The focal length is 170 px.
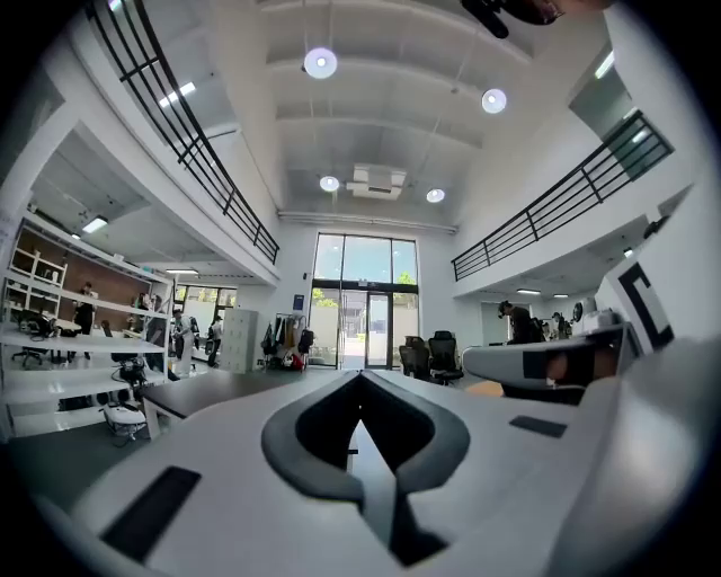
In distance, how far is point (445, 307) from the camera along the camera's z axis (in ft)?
17.32

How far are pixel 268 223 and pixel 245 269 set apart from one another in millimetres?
1946

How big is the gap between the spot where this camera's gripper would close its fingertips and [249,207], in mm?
4394

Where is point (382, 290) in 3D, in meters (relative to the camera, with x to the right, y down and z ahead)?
(0.745, 0.083, 5.464)

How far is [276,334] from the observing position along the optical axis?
4215 mm

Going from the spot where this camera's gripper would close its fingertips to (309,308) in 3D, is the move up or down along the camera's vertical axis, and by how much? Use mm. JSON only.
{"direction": "down", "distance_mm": 562}

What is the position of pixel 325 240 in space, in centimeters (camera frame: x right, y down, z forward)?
(-118.8, -162.9, 571.7)

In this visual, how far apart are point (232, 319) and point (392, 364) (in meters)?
4.92

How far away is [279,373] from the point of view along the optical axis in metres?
3.77

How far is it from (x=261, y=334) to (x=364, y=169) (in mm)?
5422

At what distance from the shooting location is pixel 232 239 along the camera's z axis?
2639 mm

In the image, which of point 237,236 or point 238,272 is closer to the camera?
point 237,236

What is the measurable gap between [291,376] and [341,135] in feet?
20.51

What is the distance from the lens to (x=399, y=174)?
13.300 feet

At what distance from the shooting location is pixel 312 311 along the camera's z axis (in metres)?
5.12

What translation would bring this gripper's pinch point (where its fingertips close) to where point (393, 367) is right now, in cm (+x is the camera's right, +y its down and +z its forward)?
(105.3, 243.6, 482.4)

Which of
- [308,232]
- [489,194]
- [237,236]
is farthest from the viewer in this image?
[308,232]

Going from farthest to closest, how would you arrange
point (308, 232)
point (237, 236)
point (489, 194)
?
point (308, 232) → point (489, 194) → point (237, 236)

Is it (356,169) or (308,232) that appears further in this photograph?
(308,232)

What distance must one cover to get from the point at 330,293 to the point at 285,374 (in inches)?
105.04

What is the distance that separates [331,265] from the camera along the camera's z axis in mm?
5528

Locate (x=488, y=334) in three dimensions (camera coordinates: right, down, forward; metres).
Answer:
(4.621, 1.671, 5.157)

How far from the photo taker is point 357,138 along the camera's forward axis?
12.128ft

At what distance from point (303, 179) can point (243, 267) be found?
361.2cm

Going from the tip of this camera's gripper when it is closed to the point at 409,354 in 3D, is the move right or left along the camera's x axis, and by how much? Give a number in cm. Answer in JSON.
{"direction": "right", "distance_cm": 70.1}

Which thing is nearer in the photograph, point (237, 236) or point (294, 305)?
point (237, 236)

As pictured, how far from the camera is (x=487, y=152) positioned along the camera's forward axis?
343.3 cm
